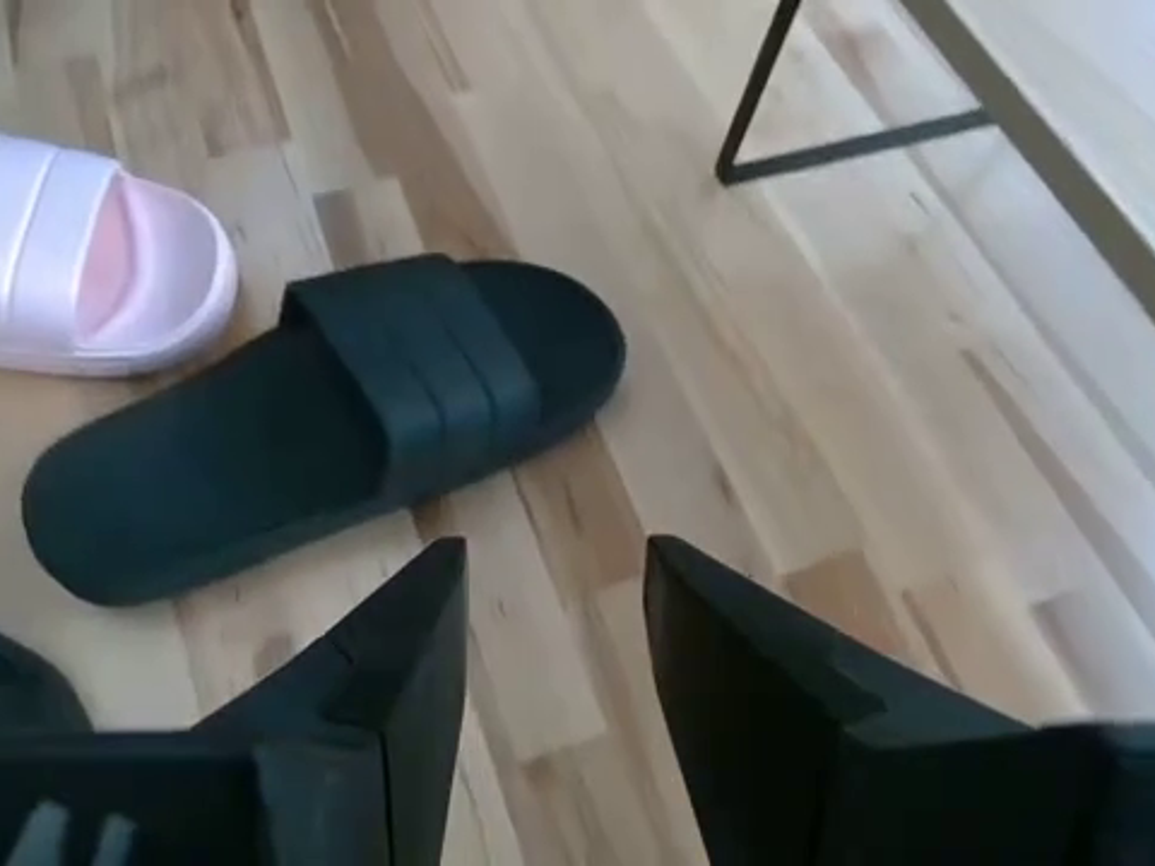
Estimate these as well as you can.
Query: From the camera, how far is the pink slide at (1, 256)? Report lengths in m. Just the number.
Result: 0.304
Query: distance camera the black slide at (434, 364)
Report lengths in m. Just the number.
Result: 0.285
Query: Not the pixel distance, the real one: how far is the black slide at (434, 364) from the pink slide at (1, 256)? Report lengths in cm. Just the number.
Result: 17.9
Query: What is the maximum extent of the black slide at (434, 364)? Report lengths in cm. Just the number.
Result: 23.8
